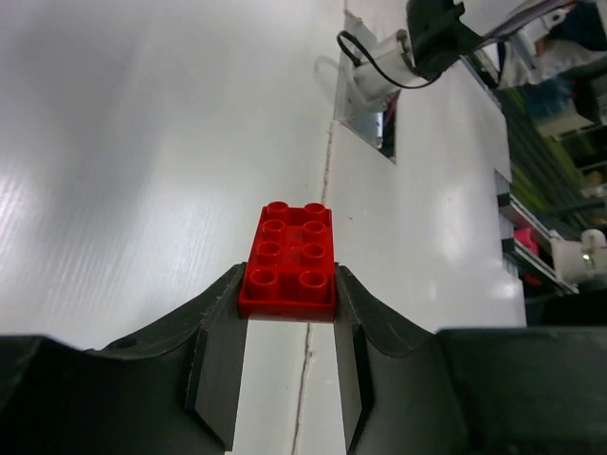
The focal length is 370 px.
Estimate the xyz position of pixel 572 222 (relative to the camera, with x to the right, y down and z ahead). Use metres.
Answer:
(2.476, -0.052, 3.434)

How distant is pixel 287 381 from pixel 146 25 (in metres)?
0.340

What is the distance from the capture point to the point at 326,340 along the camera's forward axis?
0.378m

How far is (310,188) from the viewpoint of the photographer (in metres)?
0.417

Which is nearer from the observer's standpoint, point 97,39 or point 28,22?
point 28,22

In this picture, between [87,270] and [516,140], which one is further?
[516,140]

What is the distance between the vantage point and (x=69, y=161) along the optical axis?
10.04 inches

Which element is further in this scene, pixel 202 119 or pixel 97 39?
pixel 202 119

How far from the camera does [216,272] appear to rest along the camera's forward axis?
1.033 ft

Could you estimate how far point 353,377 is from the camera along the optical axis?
0.088 m

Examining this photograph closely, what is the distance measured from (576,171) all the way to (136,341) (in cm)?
658.3

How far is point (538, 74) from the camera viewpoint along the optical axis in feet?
5.102

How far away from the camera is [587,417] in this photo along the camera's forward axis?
29 mm

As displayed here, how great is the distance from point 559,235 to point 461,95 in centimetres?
49.1

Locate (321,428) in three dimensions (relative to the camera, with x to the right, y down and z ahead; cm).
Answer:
(1.4, 19.0, 35.0)

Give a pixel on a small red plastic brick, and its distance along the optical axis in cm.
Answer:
(289, 259), 13.8 cm

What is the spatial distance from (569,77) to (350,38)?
509.3cm

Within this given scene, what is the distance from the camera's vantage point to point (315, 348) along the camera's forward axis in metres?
0.366
